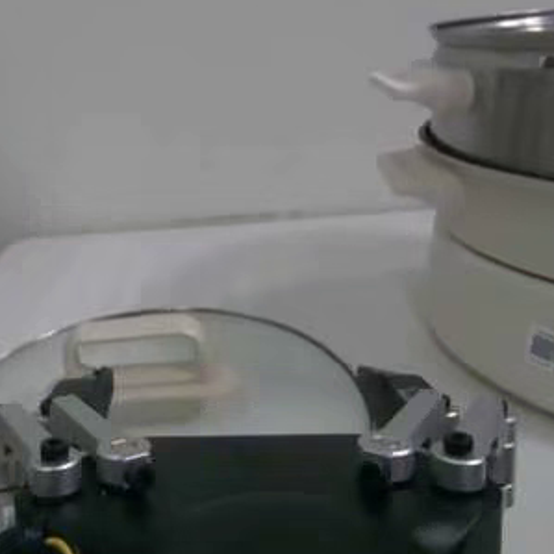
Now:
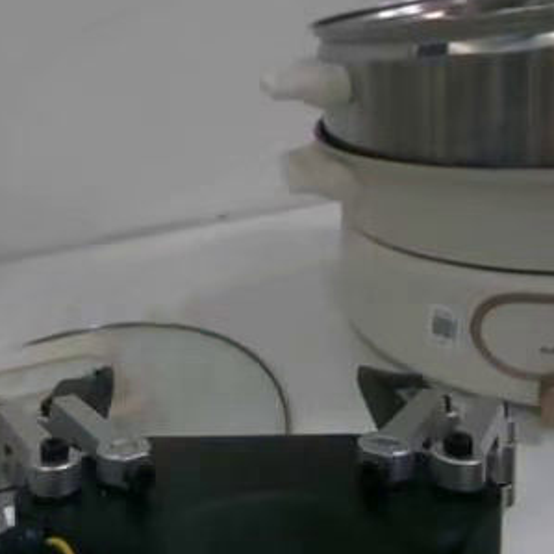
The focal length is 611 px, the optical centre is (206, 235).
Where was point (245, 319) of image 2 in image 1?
[321, 318]
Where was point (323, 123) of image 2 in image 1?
[429, 127]
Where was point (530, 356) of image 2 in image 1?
out of view
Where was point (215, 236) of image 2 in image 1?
[288, 232]
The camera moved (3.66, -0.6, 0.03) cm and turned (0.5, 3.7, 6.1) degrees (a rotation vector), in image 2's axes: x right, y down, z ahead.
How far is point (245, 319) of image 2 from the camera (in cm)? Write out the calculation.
In image 1: (321, 318)
Lens distortion: small
Corrected for the turn = (321, 318) rotated by (-0.5, -3.7, -6.1) degrees = (289, 312)
Parallax in x = 289 − 245 = 44 px
Pixels from centre = 289 − 206 = 83 px
Depth = (focal length × move right − pixels from centre × move ahead) ÷ parallax = (611 × 3.66 − 83 × 0.03) ÷ 44 = (2236.26 − 2.49) ÷ 44 = 2233.77 ÷ 44 = 50.8 cm
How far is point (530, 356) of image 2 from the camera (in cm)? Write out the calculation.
In image 1: out of view, so can't triangulate
Depth by eye ≈ 32.1 cm
